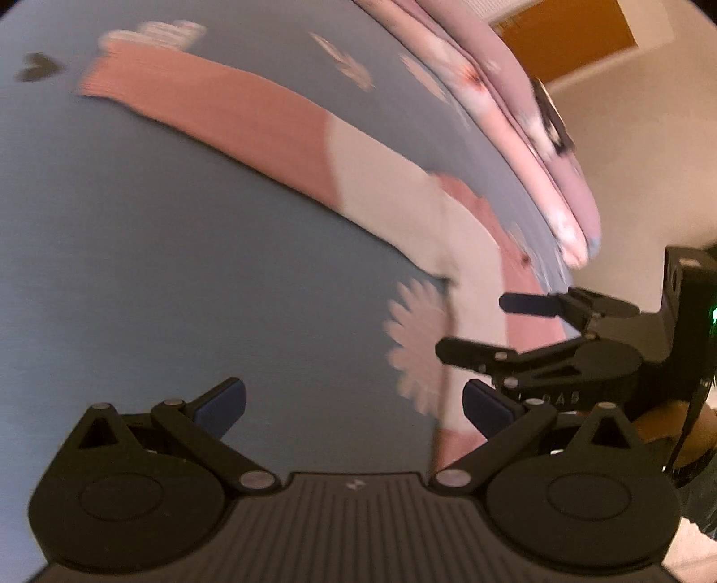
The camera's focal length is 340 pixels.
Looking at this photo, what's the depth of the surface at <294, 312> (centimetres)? 24.9 cm
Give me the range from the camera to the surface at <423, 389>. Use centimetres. 32.9 cm
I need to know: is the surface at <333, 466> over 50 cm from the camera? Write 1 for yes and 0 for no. 0
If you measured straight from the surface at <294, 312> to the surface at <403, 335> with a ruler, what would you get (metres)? 0.125 m
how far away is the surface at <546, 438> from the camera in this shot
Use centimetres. 8.3 cm
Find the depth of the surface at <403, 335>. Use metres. 0.329 m
